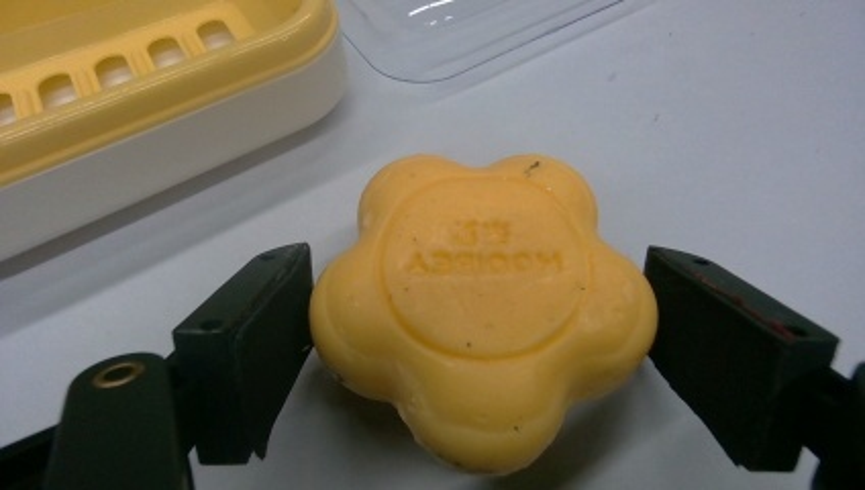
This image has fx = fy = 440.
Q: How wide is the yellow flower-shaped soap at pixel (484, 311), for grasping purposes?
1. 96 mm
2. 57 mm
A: 2. 57 mm
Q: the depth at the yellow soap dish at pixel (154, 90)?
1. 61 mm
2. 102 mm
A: 2. 102 mm
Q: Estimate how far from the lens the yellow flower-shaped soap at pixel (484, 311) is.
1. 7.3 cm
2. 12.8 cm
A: 1. 7.3 cm
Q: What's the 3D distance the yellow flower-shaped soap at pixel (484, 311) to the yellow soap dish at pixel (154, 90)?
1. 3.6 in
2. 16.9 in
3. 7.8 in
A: 1. 3.6 in
